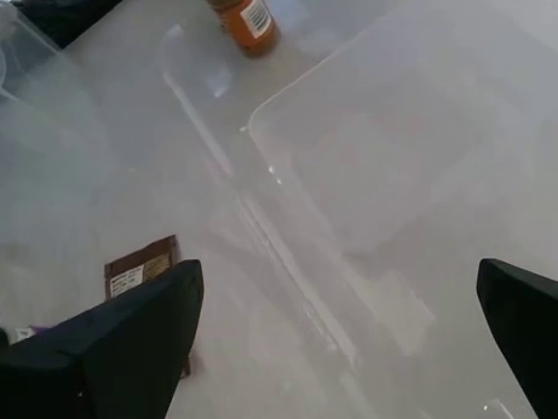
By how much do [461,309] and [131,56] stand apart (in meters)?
0.45

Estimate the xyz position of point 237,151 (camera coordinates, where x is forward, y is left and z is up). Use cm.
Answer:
(37.5, 3.8, 5.4)

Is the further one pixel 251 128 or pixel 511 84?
pixel 251 128

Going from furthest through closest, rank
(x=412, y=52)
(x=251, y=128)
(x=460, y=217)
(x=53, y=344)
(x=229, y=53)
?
1. (x=229, y=53)
2. (x=251, y=128)
3. (x=412, y=52)
4. (x=460, y=217)
5. (x=53, y=344)

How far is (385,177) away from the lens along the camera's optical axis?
313mm

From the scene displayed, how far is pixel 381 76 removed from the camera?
0.34 m

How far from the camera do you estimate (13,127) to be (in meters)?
0.48

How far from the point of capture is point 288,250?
32.4cm

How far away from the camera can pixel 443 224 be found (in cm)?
28.4

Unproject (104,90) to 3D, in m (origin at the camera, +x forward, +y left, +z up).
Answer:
(0.480, 0.206, 0.142)

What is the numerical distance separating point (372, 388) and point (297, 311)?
7.7cm

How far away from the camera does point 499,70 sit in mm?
304

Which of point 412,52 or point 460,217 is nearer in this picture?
point 460,217

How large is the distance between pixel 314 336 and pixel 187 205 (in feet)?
0.56

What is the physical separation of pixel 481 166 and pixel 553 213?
59 mm

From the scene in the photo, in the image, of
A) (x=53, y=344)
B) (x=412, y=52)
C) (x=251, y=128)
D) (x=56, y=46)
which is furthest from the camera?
(x=56, y=46)

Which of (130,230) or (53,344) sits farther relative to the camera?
(130,230)

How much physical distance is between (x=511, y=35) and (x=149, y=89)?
14.42 inches

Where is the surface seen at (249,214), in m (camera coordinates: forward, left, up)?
(0.349, 0.025, -0.005)

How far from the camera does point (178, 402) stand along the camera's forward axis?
318 mm

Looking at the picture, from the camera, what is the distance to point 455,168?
0.29 m

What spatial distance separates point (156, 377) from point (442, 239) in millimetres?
246

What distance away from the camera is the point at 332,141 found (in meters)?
0.34
